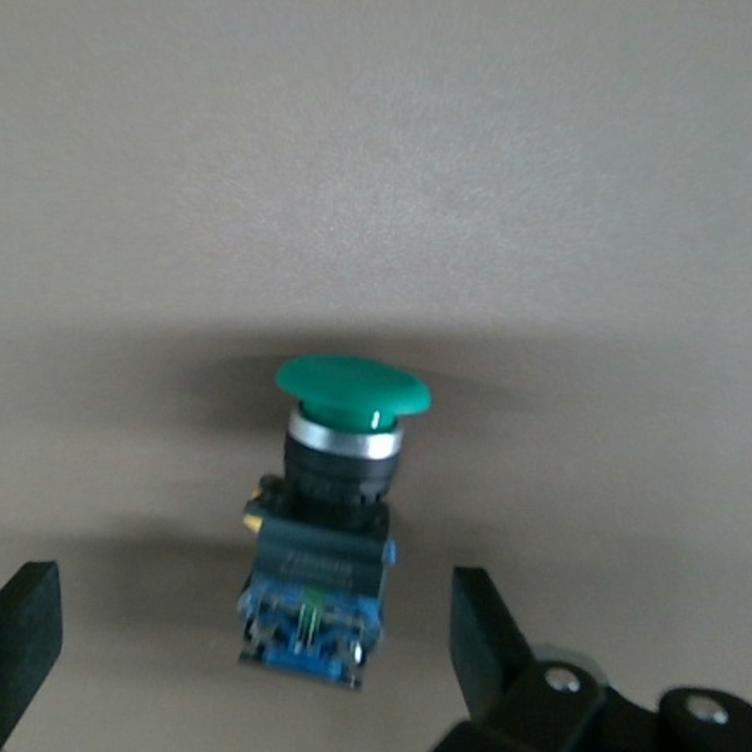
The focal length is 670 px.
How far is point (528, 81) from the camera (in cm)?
17.3
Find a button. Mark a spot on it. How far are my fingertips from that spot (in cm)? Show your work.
Where the fingertips would meet: at (262, 583), depth ≈ 16.4 cm
Button: at (328, 502), depth ≈ 16.1 cm
Ahead = object depth - fingertip depth = 16.1 - 16.4 = -0.3 cm
Right of the fingertips ≈ 1.6 cm
Down from the fingertips ≈ -2.1 cm
Distance = √(ahead² + right² + down²) = √((-0.3)² + 1.6² + (-2.1)²) = 2.7 cm
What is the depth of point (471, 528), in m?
0.184
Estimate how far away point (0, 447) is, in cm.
19.6
